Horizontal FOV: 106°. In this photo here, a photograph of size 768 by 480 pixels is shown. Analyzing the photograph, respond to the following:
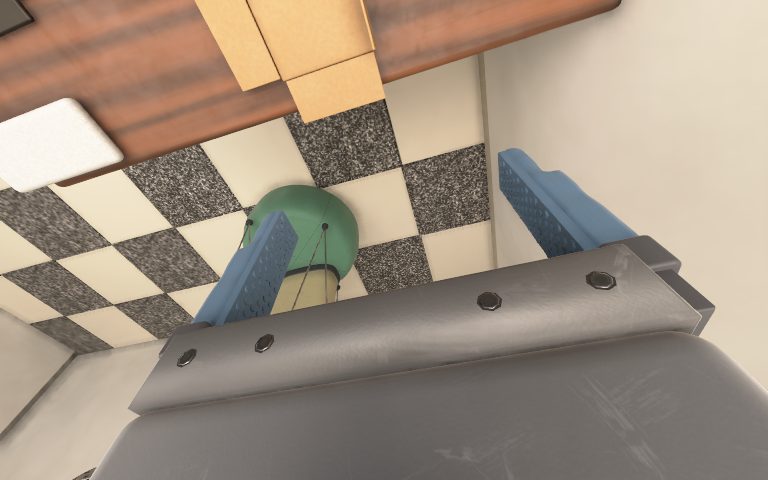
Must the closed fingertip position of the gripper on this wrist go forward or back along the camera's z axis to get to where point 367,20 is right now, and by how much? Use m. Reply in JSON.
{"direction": "forward", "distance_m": 0.170}

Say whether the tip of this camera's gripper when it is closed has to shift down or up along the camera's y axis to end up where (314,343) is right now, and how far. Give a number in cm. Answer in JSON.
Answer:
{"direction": "down", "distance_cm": 4.4}

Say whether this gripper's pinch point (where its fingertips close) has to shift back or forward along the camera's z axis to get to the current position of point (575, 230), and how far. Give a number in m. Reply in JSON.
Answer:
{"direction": "back", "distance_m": 0.067}

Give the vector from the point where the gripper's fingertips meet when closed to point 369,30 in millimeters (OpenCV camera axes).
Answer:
(-19, -214, 176)

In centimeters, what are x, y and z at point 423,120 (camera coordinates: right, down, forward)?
(15.9, -48.0, 116.8)

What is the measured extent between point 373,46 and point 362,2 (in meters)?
0.041

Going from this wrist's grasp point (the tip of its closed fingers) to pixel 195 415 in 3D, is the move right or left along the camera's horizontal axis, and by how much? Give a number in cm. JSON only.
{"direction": "left", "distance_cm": 3.9}

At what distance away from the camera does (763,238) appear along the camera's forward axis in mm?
269

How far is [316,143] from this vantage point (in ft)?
4.013

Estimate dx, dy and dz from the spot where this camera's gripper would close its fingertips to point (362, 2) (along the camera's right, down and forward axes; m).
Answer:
(-0.026, -0.234, 0.161)

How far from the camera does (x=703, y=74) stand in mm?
288

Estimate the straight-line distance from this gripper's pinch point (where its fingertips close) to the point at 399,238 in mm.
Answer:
1386

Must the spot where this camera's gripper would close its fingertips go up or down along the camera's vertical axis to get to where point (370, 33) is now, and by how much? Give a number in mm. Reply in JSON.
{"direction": "up", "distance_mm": 212}

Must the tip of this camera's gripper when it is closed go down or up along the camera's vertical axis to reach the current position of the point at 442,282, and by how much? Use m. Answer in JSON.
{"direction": "down", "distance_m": 0.031}

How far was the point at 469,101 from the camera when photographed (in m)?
1.125

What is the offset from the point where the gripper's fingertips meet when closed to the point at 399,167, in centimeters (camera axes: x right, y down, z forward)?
(6.7, -30.1, 114.1)

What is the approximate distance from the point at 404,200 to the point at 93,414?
2237mm

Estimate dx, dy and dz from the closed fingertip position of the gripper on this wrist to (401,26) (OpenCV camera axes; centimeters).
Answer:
(2.0, -25.6, 22.7)

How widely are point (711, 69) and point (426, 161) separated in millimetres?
1018

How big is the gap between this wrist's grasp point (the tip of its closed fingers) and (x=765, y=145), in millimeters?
347
